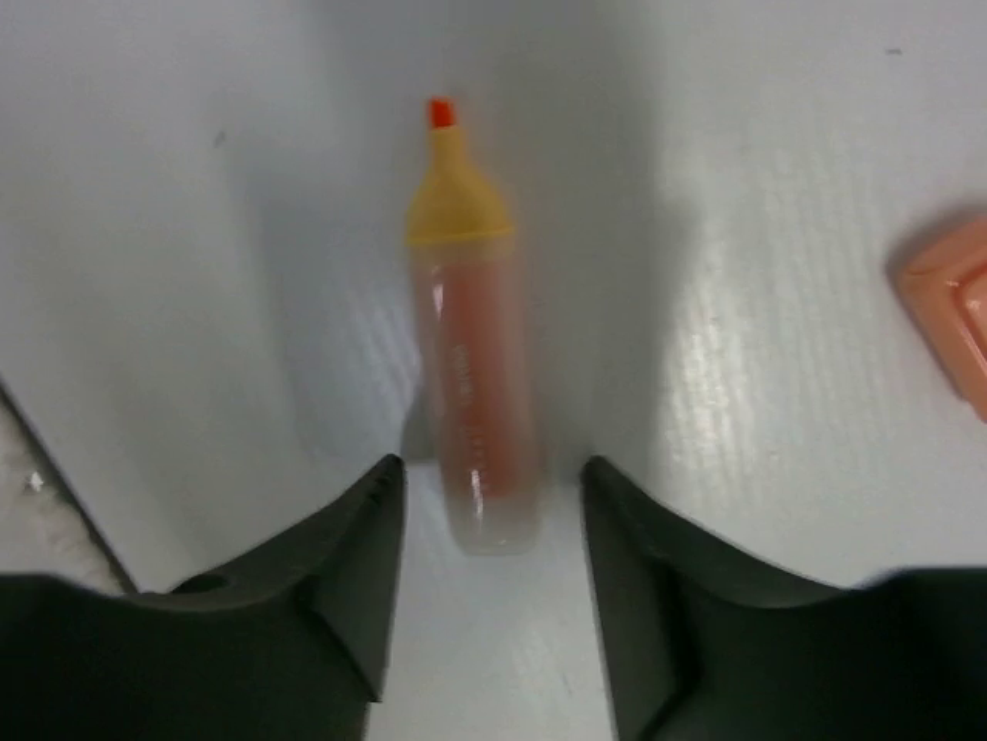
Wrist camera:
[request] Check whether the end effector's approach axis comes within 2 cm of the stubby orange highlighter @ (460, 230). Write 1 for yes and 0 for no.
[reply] 0
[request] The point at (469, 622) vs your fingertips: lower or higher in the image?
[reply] lower
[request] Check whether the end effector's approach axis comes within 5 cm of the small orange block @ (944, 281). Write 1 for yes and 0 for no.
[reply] 0
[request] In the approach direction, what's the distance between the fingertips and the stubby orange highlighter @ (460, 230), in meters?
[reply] ~0.02 m
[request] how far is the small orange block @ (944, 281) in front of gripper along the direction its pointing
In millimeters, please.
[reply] ~10 mm
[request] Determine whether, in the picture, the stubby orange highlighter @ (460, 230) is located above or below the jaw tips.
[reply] above
